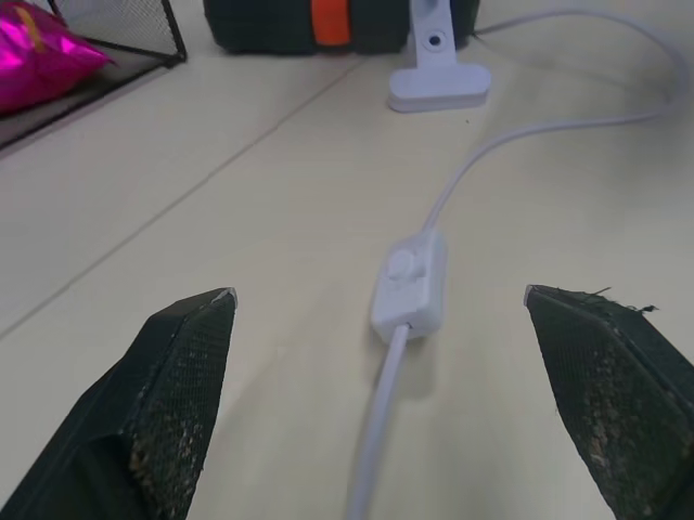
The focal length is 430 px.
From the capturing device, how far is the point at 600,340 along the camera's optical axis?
0.073 m

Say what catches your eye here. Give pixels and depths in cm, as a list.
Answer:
- switch (409,288): 16.3 cm

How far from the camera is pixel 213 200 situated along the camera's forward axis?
258 mm

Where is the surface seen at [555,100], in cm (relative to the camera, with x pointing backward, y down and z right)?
(-29.5, -11.3, 14.5)

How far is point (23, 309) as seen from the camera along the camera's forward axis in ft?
0.705

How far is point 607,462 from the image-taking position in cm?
7.2

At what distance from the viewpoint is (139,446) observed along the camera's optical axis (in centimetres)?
5.8

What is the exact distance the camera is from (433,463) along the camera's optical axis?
0.142 m

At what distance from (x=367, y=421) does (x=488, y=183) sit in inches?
5.93

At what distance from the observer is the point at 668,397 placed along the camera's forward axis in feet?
0.194

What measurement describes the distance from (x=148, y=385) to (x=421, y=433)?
11.2 cm

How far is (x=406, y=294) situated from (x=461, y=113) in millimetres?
188

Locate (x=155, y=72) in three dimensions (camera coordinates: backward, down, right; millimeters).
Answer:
(-398, -179, -179)

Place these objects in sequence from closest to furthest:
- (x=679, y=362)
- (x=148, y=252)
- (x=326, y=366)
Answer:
(x=679, y=362), (x=326, y=366), (x=148, y=252)

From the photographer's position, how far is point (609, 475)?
7.1cm

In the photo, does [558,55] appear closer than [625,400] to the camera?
No

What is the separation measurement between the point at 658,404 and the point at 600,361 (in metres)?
0.013

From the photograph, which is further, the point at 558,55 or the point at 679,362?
the point at 558,55
